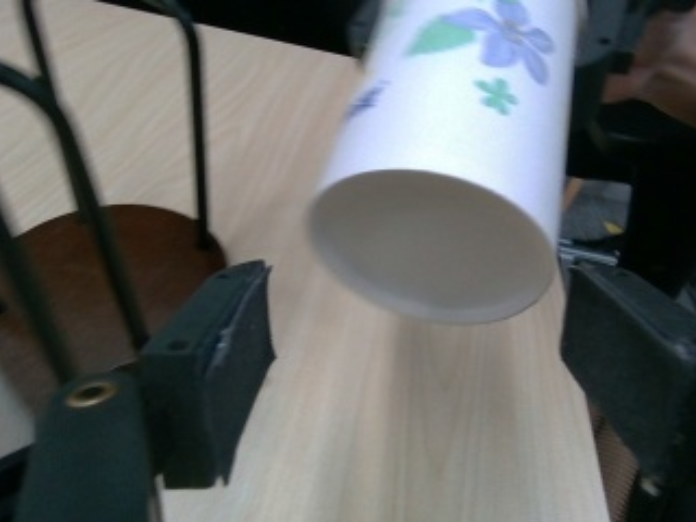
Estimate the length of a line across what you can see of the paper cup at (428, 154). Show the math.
True size ≈ 4.9 cm
Opposite edges: (335, 146), (562, 166)
Apparent size = √((562 − 335)² + (166 − 146)²) = 228 px
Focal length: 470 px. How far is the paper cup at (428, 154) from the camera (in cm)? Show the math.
Depth = focal length × true size / apparent size = 470 × 4.9 / 228 = 10.1 cm
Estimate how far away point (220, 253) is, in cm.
24.3
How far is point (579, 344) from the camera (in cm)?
9.4
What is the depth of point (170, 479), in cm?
7.1
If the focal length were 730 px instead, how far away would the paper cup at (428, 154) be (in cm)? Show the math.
Depth = focal length × true size / apparent size = 730 × 4.9 / 228 = 15.7 cm
